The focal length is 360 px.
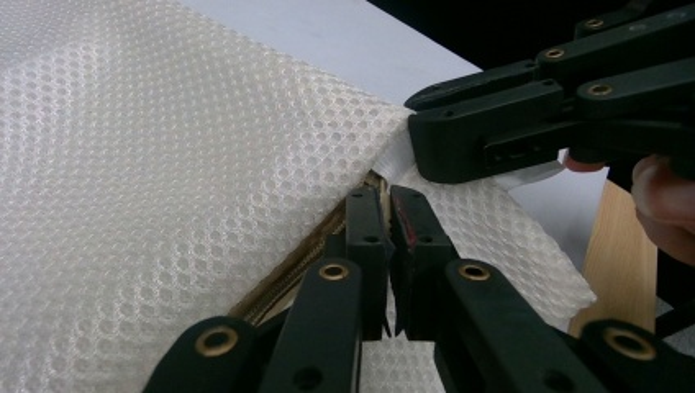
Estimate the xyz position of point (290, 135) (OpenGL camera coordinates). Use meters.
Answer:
(-0.017, 0.019, -0.107)

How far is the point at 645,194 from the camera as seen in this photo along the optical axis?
106 mm

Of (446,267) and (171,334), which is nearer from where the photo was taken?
(446,267)

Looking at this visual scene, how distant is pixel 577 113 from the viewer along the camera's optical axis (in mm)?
95

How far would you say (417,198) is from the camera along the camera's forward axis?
9.0 centimetres

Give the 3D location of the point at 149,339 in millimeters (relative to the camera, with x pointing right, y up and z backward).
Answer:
(-49, -35, -88)

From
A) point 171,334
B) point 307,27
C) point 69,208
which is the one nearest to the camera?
point 171,334

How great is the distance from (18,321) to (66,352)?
0.106ft

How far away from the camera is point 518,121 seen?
9.8 centimetres

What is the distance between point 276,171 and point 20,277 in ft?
0.263

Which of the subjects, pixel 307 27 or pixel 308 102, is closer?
pixel 308 102

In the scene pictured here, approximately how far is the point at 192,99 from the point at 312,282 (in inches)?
4.52

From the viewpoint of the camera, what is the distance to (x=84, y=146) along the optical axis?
14.2cm

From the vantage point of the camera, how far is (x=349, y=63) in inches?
9.76

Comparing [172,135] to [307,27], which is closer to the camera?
[172,135]

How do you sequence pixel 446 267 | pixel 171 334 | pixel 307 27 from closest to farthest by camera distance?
pixel 446 267, pixel 171 334, pixel 307 27

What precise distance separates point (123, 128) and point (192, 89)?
0.110 feet

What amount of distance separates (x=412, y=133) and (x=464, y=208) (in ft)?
0.094

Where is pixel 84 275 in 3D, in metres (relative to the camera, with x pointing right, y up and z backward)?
(-0.078, -0.023, -0.104)

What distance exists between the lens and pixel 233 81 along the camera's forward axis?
137mm

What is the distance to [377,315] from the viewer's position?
7.1cm

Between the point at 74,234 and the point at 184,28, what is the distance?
0.095 meters

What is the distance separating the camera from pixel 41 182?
0.424ft
